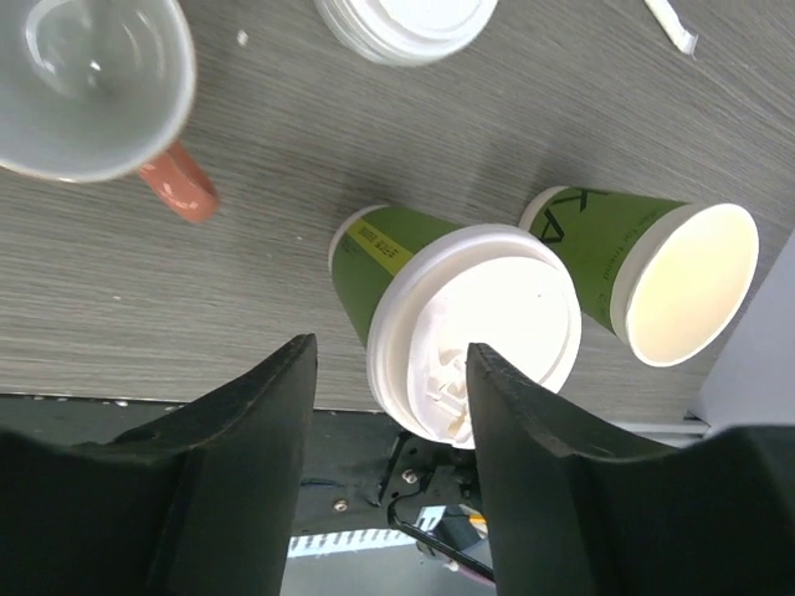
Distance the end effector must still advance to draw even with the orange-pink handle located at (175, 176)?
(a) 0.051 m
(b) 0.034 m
a
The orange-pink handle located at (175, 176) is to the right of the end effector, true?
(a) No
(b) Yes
a
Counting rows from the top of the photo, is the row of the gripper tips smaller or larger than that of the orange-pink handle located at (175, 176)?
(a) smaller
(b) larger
b
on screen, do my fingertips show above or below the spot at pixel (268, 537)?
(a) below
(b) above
b
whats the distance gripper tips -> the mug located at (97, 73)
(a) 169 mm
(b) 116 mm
a
